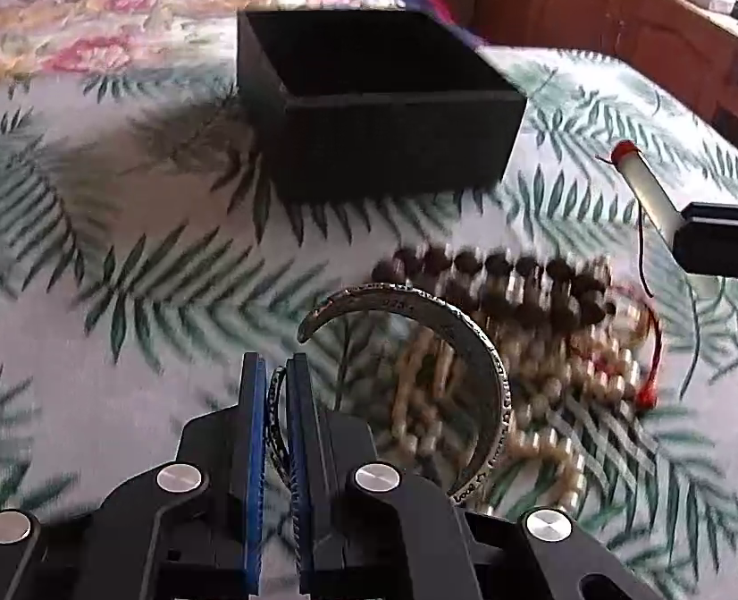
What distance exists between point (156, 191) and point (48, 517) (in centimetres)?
16.7

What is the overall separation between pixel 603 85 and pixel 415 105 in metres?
0.298

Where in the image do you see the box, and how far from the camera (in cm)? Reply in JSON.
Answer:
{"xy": [380, 97], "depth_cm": 22.9}

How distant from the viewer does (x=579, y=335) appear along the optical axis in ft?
0.686

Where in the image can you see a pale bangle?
(644,184)

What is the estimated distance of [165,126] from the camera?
291 millimetres

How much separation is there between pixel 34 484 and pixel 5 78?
1.028 meters

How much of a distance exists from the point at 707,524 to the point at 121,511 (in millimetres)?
210

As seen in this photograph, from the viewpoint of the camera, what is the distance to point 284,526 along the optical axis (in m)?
0.159

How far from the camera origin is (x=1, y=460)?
14.9cm

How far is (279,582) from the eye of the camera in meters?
0.146

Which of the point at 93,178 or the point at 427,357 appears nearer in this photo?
the point at 427,357

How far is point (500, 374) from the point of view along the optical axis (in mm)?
134

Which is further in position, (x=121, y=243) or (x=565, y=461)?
(x=121, y=243)

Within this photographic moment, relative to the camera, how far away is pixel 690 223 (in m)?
0.152

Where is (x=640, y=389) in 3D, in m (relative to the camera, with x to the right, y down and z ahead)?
(0.116, 0.040, 0.213)

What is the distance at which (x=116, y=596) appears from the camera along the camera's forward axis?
5.4cm

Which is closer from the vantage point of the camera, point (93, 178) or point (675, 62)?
point (93, 178)

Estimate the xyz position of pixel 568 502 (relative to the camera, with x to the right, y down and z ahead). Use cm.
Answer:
(7.1, 7.1, 17.5)
